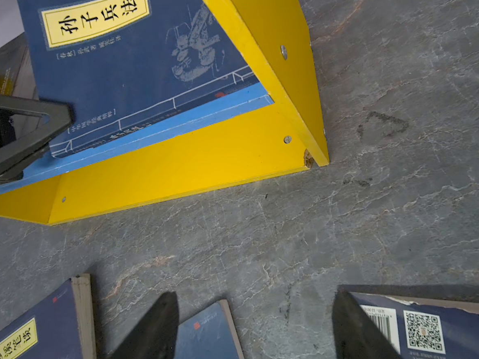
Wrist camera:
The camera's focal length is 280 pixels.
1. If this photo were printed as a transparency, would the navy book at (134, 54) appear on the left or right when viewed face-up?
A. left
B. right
A
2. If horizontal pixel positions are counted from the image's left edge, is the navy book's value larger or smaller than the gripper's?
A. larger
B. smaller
B
